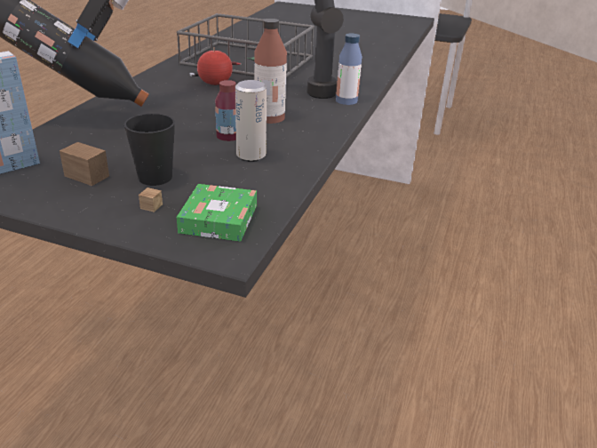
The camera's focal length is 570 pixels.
In camera coordinates, the cube at 150,199 has a depth of 85.6 centimeters.
Looking at the bottle at 349,71 and the box at 217,212, what sits nearer the lens is the box.
The real-world distance between the cube at 150,199 and the spot at 332,278 is approximately 101.6 centimeters.
In camera coordinates, the spot at 588,353 has a depth of 157.4 centimeters.
